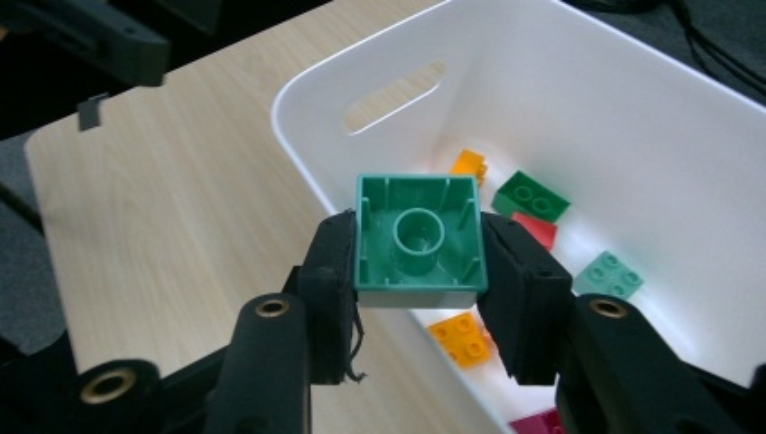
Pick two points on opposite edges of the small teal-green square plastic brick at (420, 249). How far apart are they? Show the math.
Actual span ≈ 3.2 cm
Endpoints: (420, 176), (420, 306)
Span in the image = 306 - 176 = 130 px
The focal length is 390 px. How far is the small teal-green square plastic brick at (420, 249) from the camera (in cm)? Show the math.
Depth = focal length · actual span / span in the image = 390 · 3.2 / 130 = 9.6 cm
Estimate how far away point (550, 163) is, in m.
0.29
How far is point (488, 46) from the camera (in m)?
0.27
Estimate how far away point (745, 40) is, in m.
1.36
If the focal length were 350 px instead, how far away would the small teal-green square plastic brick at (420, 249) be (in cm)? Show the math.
Depth = focal length · actual span / span in the image = 350 · 3.2 / 130 = 8.6 cm
